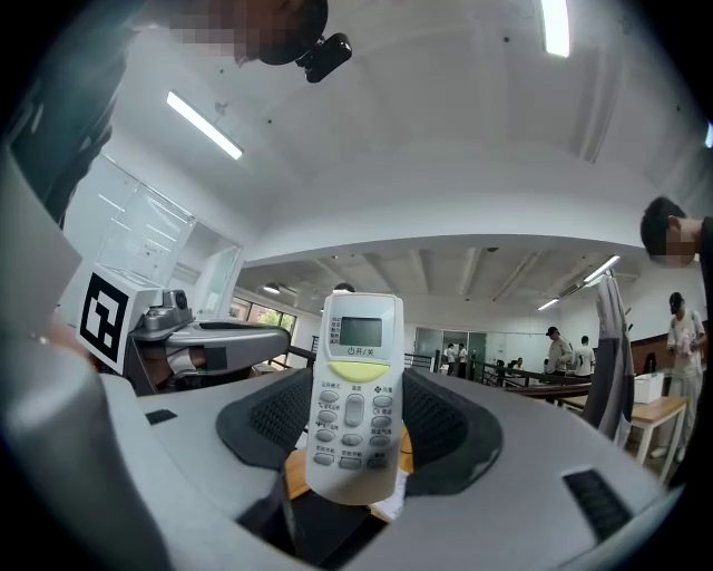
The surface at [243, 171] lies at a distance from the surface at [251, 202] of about 2.0 ft.
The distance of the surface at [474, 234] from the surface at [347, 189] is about 5.5 ft.
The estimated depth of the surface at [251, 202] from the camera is 9.1 ft.
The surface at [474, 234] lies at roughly 3.8 ft from the camera.
